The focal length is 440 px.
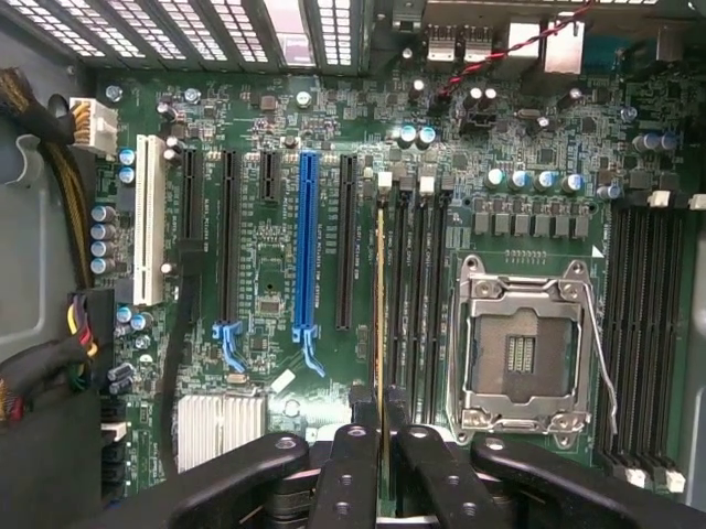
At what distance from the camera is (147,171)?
0.710 feet

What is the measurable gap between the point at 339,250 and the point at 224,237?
59 millimetres

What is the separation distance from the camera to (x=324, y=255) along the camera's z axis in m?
0.230

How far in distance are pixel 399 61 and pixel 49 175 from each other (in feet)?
0.597

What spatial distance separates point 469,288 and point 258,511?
16.3cm

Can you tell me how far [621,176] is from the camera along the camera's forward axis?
0.227 metres

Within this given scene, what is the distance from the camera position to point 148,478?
0.237 m

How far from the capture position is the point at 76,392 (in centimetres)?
20.1

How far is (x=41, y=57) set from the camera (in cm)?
19.6

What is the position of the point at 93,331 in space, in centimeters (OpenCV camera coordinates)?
(-12.7, 3.0, 21.1)

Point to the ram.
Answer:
(381, 310)

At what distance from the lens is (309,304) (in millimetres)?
224

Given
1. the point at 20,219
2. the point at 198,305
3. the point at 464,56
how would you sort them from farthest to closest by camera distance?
the point at 198,305 > the point at 464,56 > the point at 20,219

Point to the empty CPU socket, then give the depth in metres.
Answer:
[522,347], 0.230 metres

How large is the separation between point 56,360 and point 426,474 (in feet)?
0.519

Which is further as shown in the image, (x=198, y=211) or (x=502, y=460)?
(x=198, y=211)

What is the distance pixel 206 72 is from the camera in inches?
8.92

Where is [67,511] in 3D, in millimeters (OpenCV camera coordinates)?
(-125, 107, 189)

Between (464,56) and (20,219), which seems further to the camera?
(464,56)
